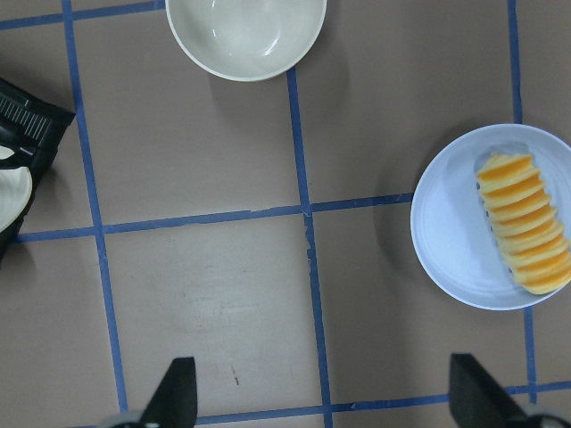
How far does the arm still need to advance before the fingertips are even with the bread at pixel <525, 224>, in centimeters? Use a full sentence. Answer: Counting only the direction the gripper points, the bread at pixel <525, 224> is ahead of the jaw tips by 26.6 cm.
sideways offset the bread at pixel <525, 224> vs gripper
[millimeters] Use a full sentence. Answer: For the fingers to line up with the bread at pixel <525, 224>, the hand should shift 231 mm to the right.
